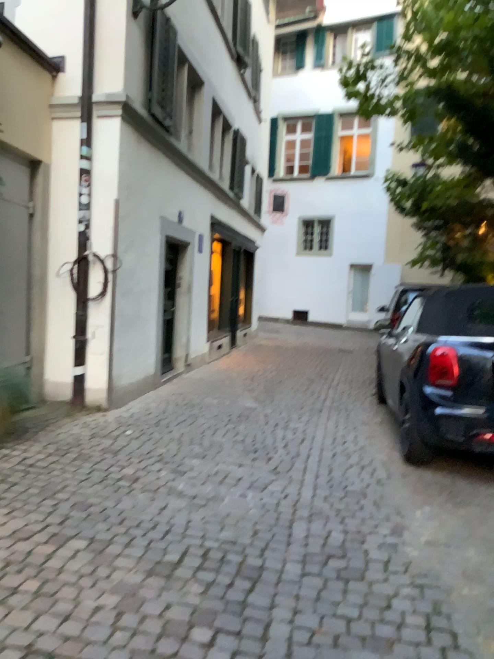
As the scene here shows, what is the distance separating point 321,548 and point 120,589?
1047mm

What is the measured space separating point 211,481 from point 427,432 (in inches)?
61.8

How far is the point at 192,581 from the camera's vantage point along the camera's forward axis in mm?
2400

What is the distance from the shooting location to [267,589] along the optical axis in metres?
2.39

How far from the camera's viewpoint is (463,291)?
14.0 feet

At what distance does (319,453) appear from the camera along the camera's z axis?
14.6ft

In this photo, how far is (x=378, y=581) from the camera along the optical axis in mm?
2486

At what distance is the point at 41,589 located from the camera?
88.3 inches

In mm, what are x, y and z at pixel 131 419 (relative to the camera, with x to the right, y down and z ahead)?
(-1049, 889, 4988)

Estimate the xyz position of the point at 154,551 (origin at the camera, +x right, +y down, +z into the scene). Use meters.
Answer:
(-0.44, 1.11, 2.64)

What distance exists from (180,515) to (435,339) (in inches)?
87.8

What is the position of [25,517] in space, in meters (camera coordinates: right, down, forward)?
(-1.16, 1.03, 2.89)

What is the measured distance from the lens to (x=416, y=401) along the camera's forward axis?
3.96 meters

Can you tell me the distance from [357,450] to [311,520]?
1.53 m

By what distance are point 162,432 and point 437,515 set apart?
2.33 meters

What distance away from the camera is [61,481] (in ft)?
11.2

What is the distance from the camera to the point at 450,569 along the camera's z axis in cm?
262
